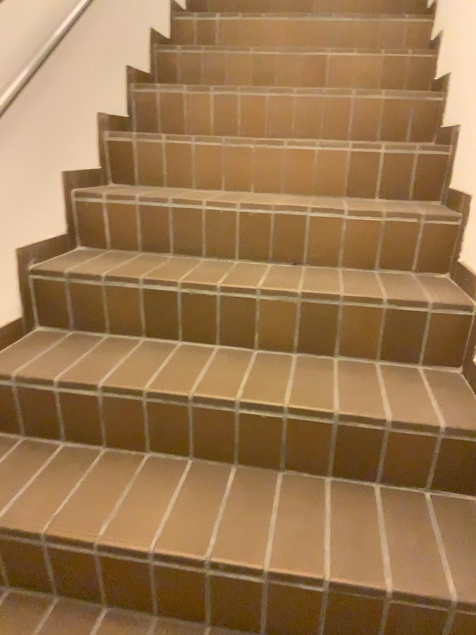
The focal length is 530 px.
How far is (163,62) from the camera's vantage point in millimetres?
2328

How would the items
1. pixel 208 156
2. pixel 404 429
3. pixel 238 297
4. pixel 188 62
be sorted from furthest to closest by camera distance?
pixel 188 62 > pixel 208 156 > pixel 238 297 > pixel 404 429

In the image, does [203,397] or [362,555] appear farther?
[203,397]

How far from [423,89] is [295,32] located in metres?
0.72

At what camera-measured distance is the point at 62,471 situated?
1.19m

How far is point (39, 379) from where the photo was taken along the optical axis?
1.24 m

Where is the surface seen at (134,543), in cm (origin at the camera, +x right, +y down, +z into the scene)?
(-19, 43, 99)

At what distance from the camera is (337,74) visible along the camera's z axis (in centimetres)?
213

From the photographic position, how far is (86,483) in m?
1.14

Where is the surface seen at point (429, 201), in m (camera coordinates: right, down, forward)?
(0.61, -0.35, 1.70)

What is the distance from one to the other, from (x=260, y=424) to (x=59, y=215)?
0.94m

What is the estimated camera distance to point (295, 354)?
140 centimetres

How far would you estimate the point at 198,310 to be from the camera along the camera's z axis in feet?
4.63

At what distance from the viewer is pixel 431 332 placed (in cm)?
134

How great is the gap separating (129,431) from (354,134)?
135 centimetres

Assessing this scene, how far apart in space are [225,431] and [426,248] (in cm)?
81

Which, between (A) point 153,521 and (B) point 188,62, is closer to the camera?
(A) point 153,521

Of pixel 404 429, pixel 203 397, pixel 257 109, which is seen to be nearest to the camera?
pixel 404 429

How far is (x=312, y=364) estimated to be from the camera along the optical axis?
1.36 metres

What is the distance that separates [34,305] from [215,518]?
2.63 ft

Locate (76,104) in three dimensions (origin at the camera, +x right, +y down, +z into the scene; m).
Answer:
(-0.51, -0.65, 1.68)

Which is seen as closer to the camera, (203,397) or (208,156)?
(203,397)

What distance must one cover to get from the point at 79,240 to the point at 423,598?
1.36m
